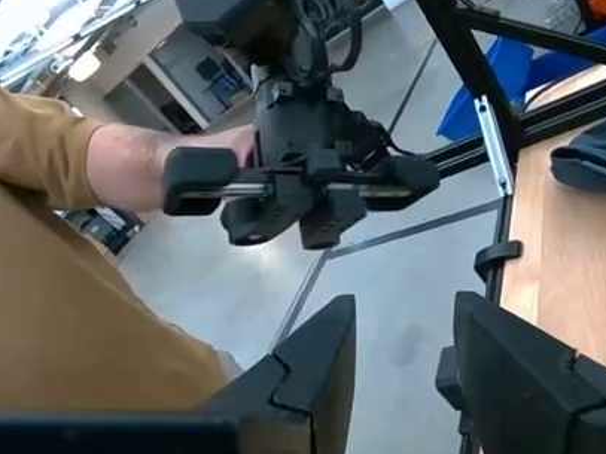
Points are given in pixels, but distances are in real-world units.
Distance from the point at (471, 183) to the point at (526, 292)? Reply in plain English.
It comes to 7.0 ft.
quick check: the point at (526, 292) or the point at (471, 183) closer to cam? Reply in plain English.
The point at (526, 292) is nearer.
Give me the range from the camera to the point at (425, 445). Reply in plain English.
Looks like 4.8 ft.
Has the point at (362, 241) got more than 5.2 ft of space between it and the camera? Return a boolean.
True
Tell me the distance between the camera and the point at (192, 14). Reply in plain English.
Its depth is about 1.0 ft.
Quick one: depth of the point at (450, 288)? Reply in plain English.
It's about 6.4 ft away.
